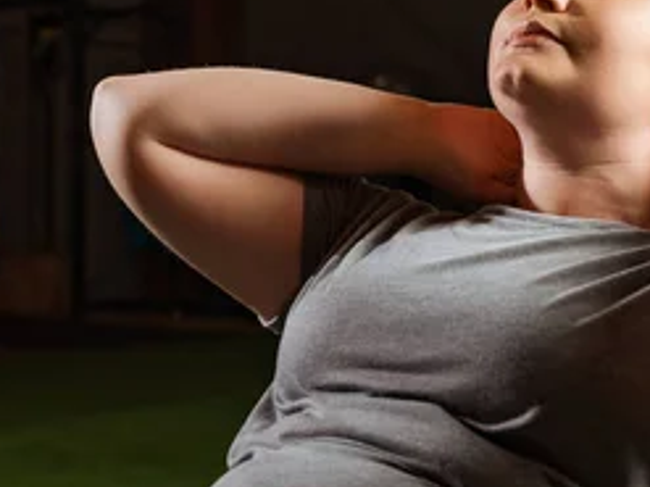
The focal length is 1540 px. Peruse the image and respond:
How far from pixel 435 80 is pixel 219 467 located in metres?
5.73

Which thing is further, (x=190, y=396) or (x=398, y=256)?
(x=190, y=396)

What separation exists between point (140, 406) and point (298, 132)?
3.63 m

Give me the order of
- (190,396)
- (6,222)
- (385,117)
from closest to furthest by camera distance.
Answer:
(385,117) < (190,396) < (6,222)

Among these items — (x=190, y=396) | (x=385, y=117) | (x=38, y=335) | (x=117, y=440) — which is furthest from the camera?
(x=38, y=335)

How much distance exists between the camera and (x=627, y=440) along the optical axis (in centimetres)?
97

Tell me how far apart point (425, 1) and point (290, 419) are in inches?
328

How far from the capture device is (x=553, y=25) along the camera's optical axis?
1.06m

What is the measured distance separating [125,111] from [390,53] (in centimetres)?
821

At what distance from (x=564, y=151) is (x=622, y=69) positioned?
7cm

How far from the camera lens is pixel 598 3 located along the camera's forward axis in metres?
1.08

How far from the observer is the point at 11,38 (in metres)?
9.08

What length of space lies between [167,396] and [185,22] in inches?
199

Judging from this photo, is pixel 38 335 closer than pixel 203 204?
No

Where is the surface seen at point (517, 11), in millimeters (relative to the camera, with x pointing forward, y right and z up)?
(1094, 135, 163)

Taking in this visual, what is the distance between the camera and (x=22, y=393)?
5.02 meters

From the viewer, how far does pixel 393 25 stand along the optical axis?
30.6 ft

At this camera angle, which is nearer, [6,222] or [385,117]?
[385,117]

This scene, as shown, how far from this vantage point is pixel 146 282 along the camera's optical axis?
9.62 metres

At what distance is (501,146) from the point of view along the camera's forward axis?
1199mm

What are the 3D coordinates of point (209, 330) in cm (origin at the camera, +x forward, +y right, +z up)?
(753, -57, -43)

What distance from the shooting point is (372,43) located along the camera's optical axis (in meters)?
9.43

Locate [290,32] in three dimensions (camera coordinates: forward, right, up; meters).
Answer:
(9.81, -0.22, 1.34)
